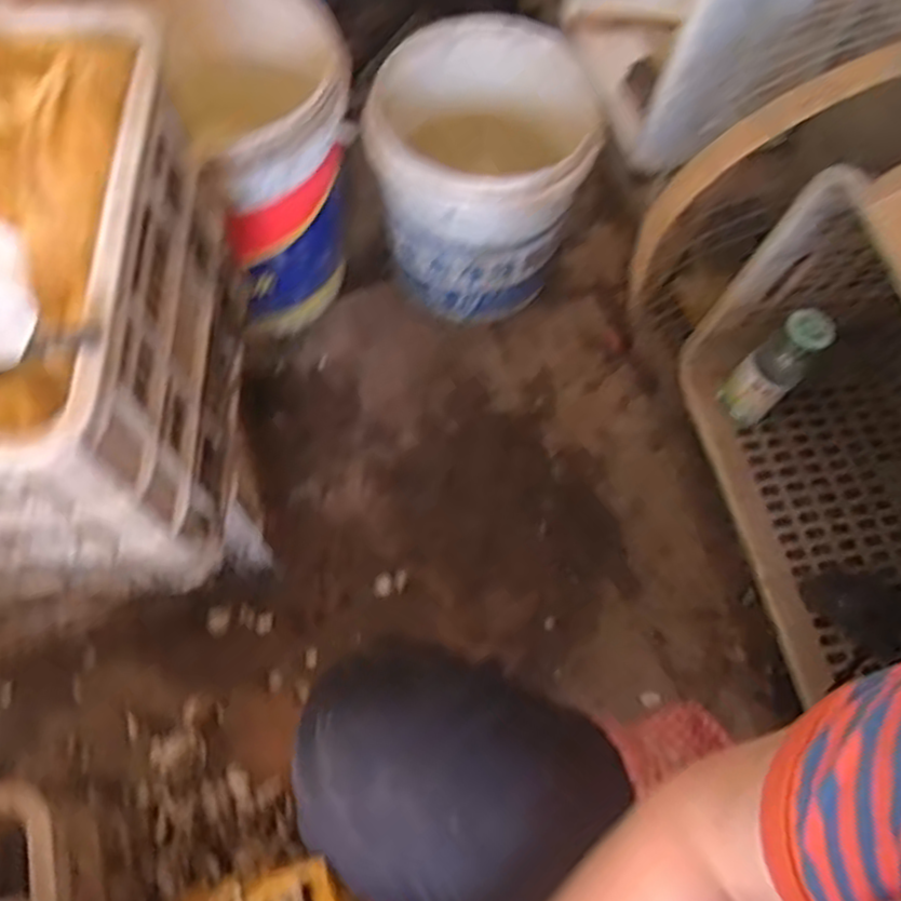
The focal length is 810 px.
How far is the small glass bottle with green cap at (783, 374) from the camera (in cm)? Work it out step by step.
Edges: (827, 314), (728, 413)
True span ≈ 16.2 cm
Span in the image = sqrt((827 - 728)^2 + (413 - 314)^2) = 140 px
Depth = focal length * true span / span in the image = 810 * 16.2 / 140 = 93.7 cm
